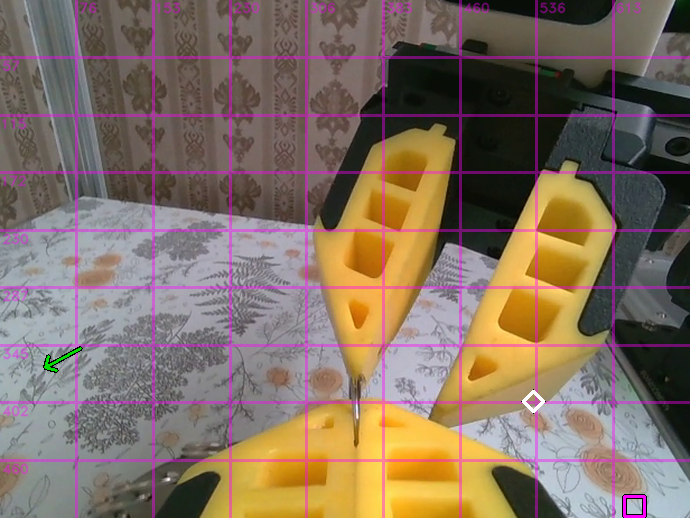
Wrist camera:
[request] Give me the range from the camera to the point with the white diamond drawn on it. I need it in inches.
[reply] ~4.0 in
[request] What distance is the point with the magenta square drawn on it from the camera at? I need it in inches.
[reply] ~10.7 in
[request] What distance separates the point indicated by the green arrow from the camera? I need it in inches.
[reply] ~13.5 in
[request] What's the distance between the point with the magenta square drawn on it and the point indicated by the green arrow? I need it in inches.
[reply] ~17.0 in
